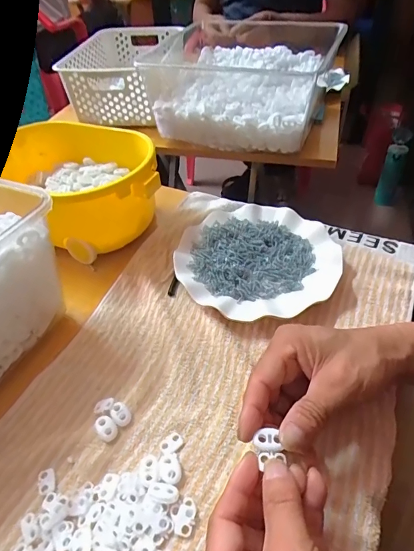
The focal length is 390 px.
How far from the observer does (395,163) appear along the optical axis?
54.43 inches

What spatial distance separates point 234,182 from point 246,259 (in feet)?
3.211

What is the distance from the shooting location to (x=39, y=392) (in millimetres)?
351

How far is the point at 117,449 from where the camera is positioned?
1.029ft

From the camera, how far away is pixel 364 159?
4.936ft

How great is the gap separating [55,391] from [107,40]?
0.861 m

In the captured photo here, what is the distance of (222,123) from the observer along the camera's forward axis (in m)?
0.635

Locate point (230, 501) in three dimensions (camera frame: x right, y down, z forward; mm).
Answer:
(14, 141, 241)

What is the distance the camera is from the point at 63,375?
361mm

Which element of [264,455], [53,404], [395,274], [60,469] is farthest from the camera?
[395,274]

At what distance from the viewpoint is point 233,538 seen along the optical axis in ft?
0.741

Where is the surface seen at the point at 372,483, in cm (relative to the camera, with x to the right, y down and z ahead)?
(12.2, 15.4, 28.5)

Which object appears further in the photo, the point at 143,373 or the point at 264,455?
the point at 143,373

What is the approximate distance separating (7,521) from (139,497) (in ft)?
0.316

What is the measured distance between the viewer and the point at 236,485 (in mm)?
246

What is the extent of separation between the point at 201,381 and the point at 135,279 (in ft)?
0.511

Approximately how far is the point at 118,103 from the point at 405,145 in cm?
101.7

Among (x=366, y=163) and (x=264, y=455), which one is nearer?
(x=264, y=455)

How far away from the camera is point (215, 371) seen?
14.26 inches

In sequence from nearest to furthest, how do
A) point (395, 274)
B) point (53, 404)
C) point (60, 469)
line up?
point (60, 469), point (53, 404), point (395, 274)

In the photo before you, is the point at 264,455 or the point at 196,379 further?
the point at 196,379

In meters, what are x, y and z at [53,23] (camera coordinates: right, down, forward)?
(-0.603, -0.990, 1.518)

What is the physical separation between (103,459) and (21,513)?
6.5cm
